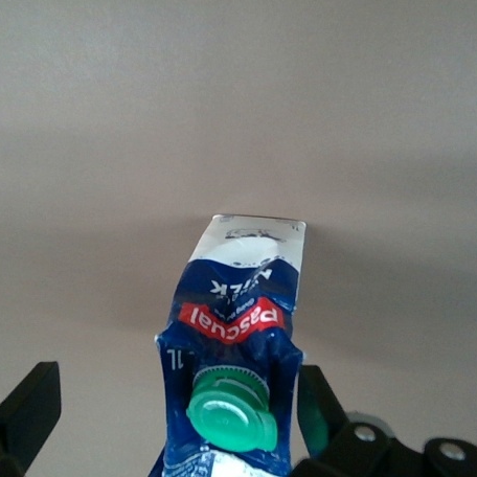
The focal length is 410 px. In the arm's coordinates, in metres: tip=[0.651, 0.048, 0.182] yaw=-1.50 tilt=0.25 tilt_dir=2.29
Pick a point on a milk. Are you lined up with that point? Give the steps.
Milk: at (233, 336)
Going straight down, the gripper lands at: (183, 374)
Offset right in the image ≈ 0.018 m
Offset up in the image ≈ 0.010 m
Image right, in the arm's axes = (cos(yaw), sin(yaw)) = (cos(-1.50), sin(-1.50)) = (0.071, -0.997)
Image up, in the arm's axes = (-sin(yaw), cos(yaw)) = (0.997, 0.071)
Move = offset right × image right + offset up × image up = 0.018 × (0.071, -0.997) + 0.010 × (0.997, 0.071) = (0.011, -0.017) m
Target = tip + move = (0.651, 0.048) + (0.011, -0.017) = (0.662, 0.031) m
Distance to move = √(0.011² + (-0.017)²) = 0.02025 m
Lined up (within 0.02 m)? 0.02025 ≥ 0.02, so no
